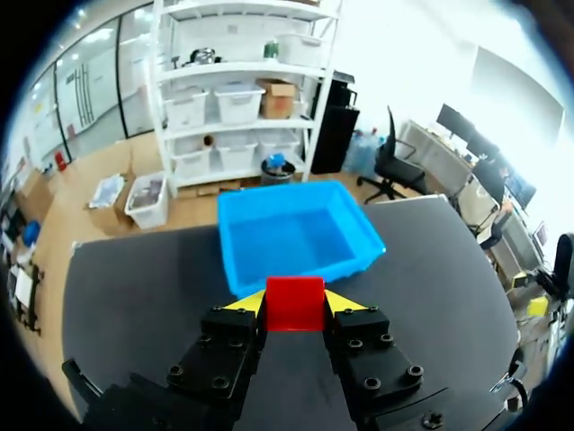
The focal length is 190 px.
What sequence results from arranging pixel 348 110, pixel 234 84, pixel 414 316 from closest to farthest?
pixel 414 316
pixel 234 84
pixel 348 110

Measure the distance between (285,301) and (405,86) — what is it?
255.4 cm

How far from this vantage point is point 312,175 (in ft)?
5.841

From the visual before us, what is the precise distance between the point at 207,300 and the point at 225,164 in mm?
1228

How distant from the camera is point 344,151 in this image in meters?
1.645

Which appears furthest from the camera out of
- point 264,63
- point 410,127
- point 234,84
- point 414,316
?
point 410,127

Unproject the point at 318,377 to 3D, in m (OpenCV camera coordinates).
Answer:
(0.039, 0.216, 0.183)

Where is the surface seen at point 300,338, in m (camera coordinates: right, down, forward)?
(0.016, 0.170, 0.222)

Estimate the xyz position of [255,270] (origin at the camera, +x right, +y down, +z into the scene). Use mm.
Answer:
(-51, 86, 287)

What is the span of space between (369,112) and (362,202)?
105.7 centimetres

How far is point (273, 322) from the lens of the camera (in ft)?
0.345

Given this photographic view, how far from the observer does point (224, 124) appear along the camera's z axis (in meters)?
1.051

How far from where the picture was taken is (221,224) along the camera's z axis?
25.4cm

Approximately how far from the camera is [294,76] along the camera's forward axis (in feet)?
4.332

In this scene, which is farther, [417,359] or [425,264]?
[425,264]

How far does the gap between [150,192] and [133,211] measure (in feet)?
0.788

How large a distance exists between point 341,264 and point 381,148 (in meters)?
1.618

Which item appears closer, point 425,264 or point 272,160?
point 425,264

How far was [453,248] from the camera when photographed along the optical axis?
1.225 ft

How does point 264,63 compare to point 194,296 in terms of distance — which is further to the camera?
point 264,63

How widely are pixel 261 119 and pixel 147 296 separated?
1.208 metres

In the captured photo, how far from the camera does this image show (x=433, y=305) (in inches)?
10.31

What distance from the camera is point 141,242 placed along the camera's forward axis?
0.937ft
